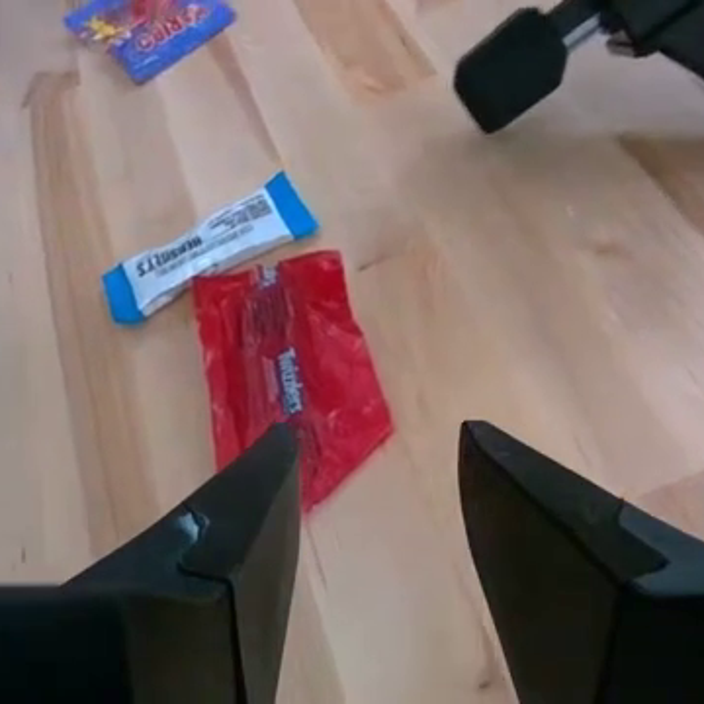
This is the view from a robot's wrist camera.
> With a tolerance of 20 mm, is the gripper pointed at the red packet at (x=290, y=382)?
Nope.
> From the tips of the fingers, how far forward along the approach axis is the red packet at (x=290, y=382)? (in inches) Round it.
5 in.
